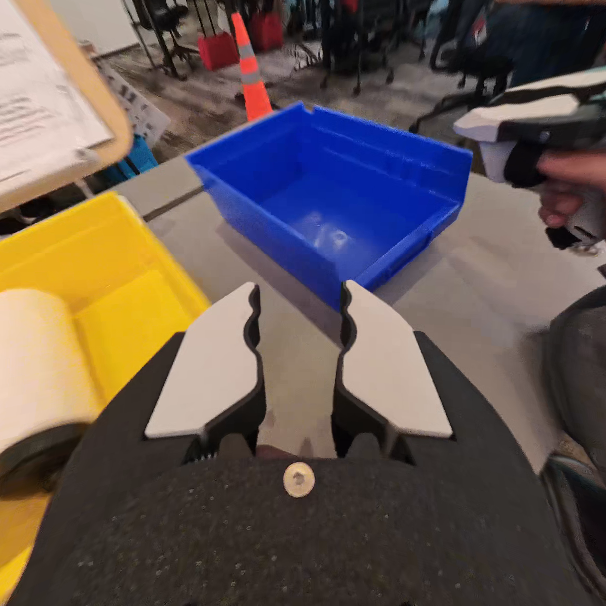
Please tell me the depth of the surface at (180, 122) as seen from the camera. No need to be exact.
97 inches.
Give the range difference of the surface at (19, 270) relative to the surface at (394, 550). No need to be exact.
Depth difference is 10 inches.
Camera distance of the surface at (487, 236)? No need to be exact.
It's roughly 13 inches from the lens.
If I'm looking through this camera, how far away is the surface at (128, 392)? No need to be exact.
It's roughly 3 inches from the lens.
